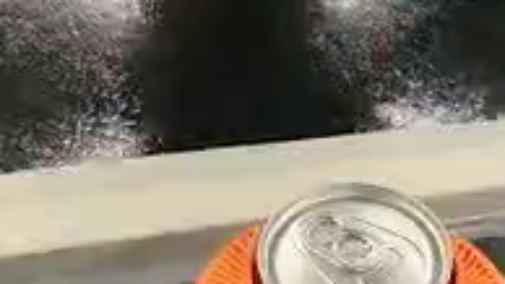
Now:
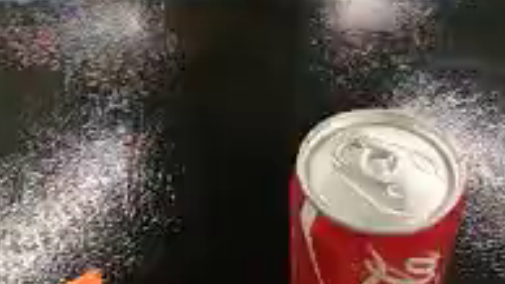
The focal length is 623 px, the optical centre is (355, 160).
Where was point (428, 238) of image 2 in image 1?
moved
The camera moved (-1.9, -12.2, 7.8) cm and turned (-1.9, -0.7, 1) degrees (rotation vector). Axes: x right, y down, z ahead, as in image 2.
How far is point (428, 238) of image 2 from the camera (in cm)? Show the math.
In image 1: it moved, so can't triangulate
Estimated depth ≈ 19.4 cm
